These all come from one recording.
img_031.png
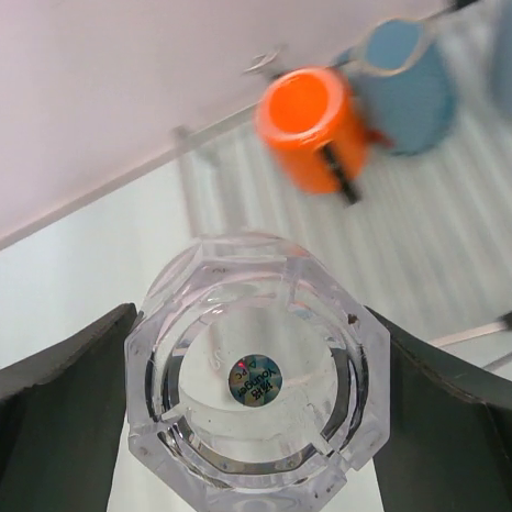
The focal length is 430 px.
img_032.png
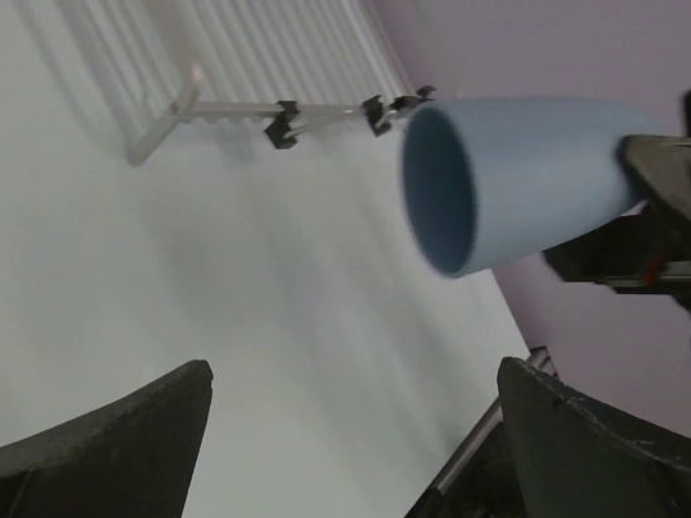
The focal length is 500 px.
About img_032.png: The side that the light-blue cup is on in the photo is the right.
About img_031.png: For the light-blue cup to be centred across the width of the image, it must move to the left.
